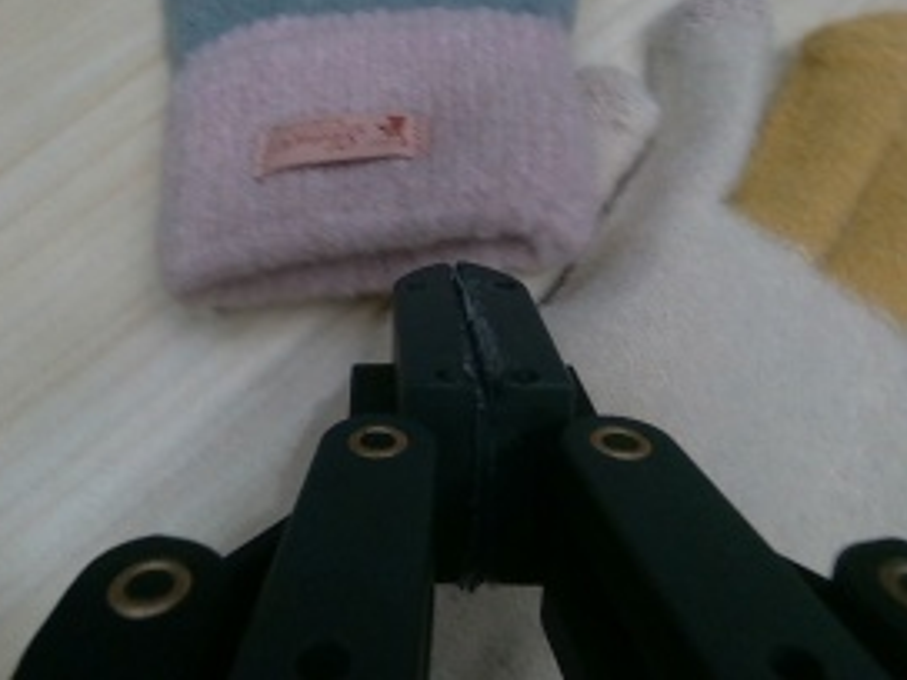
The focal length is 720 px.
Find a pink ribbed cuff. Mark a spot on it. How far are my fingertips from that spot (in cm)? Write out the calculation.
Where the fingertips would meet: pixel (456, 321), depth ≈ 11.2 cm
Pink ribbed cuff: pixel (465, 191), depth ≈ 12.2 cm
Forward = object depth − fingertip depth = 12.2 − 11.2 = 1.0 cm
Right of the fingertips ≈ 0.3 cm
Down from the fingertips ≈ -2.1 cm
Straight-line distance = √(forward² + right² + down²) = √(1.0² + 0.3² + (-2.1)²) = 2.3 cm
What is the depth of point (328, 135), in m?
0.130
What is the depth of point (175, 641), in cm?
5.2
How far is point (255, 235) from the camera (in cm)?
12.4
